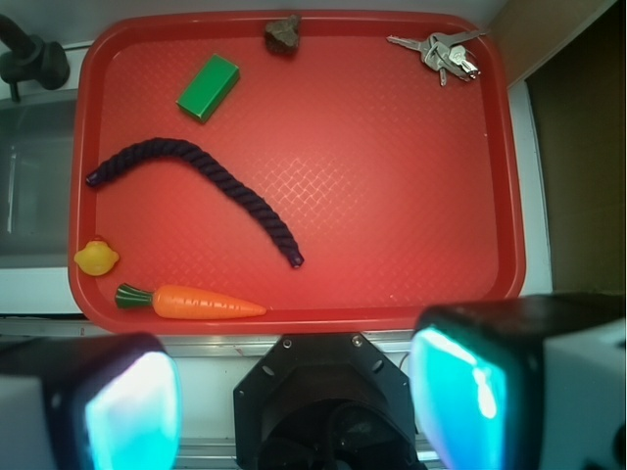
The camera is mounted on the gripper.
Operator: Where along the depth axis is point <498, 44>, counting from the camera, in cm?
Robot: 30.0
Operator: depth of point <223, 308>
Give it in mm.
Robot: 270
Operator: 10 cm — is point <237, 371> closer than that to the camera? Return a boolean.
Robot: false
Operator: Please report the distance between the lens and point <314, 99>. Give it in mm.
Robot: 302
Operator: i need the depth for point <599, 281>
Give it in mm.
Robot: 250
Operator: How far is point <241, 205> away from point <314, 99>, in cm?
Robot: 12.2
